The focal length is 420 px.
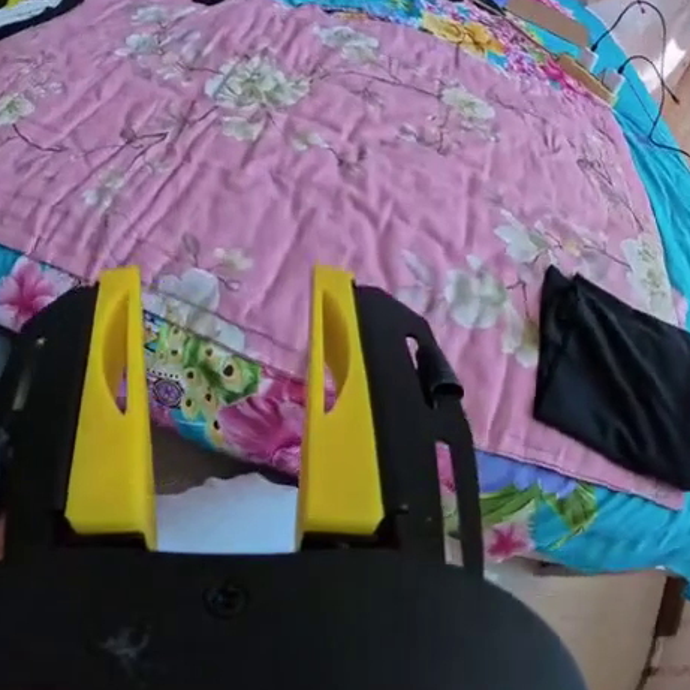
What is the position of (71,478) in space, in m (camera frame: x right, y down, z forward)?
(-0.044, 0.025, 0.059)

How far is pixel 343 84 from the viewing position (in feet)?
2.10

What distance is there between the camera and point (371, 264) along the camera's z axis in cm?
48.4

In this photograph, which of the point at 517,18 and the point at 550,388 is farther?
the point at 517,18

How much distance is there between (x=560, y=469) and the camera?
43.6 cm

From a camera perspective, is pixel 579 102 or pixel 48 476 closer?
pixel 48 476

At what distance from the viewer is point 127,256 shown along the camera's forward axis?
0.42 metres

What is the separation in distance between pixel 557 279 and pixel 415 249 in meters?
0.20

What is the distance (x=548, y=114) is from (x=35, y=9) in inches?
46.41

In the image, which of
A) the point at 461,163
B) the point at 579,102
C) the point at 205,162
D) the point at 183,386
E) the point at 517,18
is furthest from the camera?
the point at 517,18

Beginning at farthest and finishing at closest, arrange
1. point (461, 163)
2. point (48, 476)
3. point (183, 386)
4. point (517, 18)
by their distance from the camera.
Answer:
point (517, 18) → point (461, 163) → point (183, 386) → point (48, 476)

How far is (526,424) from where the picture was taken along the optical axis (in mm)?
445

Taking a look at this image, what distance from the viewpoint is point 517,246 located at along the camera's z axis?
1.830 feet

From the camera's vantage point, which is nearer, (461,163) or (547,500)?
(547,500)

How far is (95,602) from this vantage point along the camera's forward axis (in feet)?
0.14

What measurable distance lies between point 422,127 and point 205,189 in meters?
0.38

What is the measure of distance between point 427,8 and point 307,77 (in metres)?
0.58

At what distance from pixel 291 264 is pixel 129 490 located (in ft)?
1.36

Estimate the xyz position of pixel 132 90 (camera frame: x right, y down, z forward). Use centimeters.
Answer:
(-34.0, -42.4, 54.7)

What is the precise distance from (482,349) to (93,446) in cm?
45.6

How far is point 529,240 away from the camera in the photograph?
1.868 ft

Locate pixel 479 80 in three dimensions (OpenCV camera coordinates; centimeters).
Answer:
(31.2, -52.2, 75.5)

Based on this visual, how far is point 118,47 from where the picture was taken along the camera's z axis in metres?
0.59
